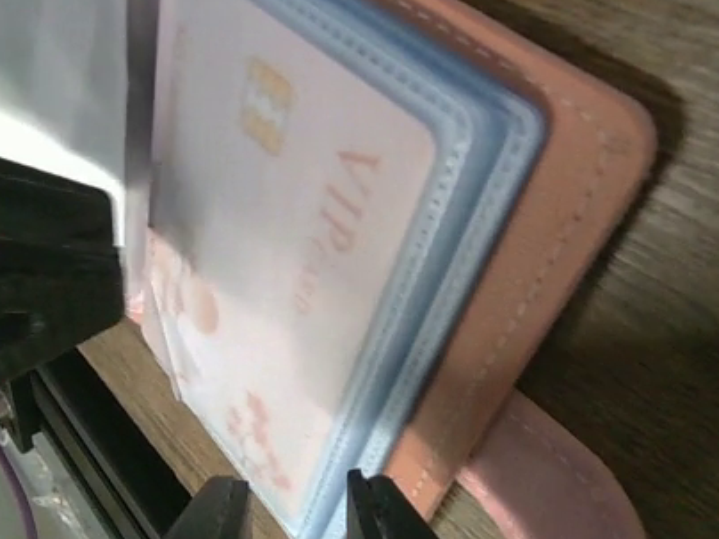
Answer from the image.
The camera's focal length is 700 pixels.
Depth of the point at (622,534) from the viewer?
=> The depth is 8.0 cm.
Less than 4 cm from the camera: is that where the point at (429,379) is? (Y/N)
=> N
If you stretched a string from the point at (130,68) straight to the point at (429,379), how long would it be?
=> 7.1 cm or so.
